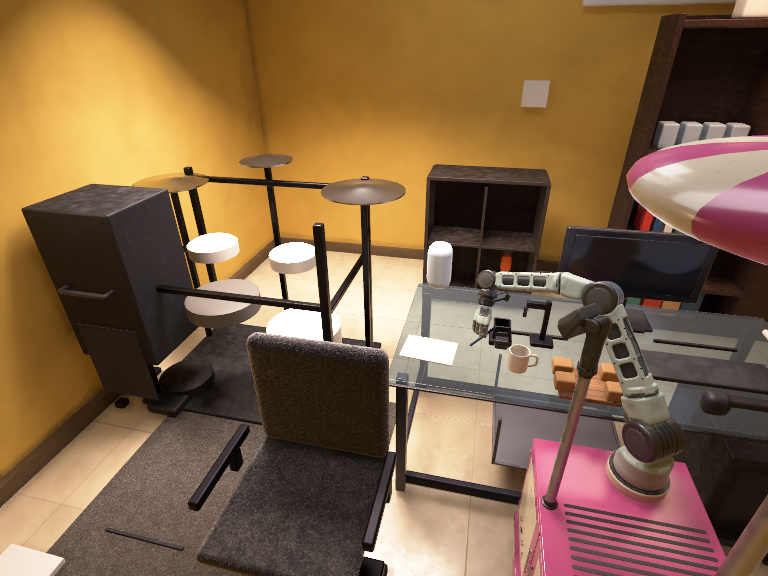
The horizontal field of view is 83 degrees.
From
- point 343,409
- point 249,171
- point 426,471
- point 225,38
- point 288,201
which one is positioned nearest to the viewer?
point 343,409

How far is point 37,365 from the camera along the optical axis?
227.0cm

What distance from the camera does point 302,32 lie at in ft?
12.230

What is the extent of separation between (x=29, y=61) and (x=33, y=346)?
138.5 centimetres

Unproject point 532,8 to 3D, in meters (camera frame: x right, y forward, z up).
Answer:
(1.113, 3.285, 2.096)

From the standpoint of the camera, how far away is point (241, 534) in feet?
4.875

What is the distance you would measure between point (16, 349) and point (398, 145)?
122.88 inches

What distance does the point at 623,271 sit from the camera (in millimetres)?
1988

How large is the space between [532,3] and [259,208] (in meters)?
2.903

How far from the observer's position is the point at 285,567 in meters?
1.392

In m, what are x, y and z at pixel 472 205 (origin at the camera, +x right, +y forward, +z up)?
(0.733, 3.629, 0.683)

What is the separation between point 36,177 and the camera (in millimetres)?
2163

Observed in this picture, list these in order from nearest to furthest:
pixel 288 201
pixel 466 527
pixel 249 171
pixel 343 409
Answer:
1. pixel 343 409
2. pixel 466 527
3. pixel 249 171
4. pixel 288 201

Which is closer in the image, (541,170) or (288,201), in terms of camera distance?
(541,170)

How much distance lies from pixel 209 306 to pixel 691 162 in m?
2.180

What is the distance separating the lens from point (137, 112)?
8.968 ft

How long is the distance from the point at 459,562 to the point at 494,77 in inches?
133.52

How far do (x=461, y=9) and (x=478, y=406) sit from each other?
2.965 meters

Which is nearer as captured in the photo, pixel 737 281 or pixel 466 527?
pixel 466 527

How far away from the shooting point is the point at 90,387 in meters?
2.607

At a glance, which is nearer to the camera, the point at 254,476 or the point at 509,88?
the point at 254,476

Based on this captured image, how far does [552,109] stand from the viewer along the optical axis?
357.7cm

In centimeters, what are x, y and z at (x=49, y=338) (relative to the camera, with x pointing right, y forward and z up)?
(-177.1, 232.0, -26.7)
